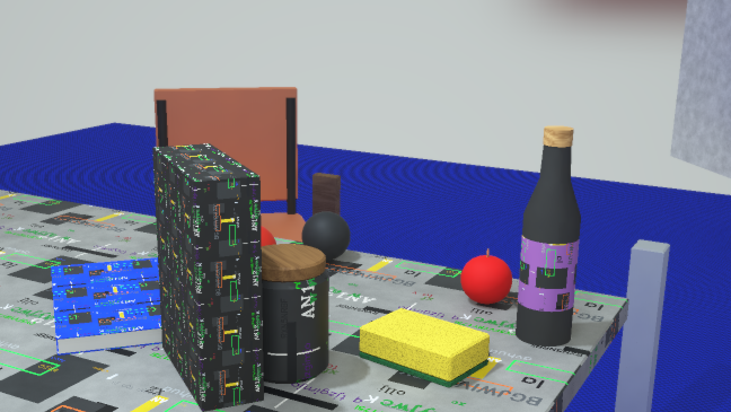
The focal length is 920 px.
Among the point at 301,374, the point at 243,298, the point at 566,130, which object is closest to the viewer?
the point at 243,298

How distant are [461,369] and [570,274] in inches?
6.62

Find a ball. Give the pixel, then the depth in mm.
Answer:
[327,234], 1222 mm

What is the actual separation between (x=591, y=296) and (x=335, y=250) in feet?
1.107

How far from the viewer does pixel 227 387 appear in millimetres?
829

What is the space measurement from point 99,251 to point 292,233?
54.18 inches

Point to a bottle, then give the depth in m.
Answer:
[549,247], 0.956 m

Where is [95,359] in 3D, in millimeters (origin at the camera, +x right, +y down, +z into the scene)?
(-276, 157, 931)

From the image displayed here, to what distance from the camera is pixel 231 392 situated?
2.731ft

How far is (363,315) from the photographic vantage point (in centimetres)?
106.2

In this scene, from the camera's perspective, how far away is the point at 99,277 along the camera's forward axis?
1.121 m

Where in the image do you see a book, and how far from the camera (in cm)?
(106, 305), 102.9 cm

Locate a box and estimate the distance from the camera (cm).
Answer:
[210, 272], 79.6 cm

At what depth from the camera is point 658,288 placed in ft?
7.140

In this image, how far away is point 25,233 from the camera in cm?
136.1

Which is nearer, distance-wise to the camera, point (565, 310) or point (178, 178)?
point (178, 178)

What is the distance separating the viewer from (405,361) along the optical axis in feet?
2.982

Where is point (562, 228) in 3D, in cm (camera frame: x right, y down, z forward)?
(20.3, 2.3, 95.1)

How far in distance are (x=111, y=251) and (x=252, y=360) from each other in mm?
522

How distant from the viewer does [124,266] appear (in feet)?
3.805
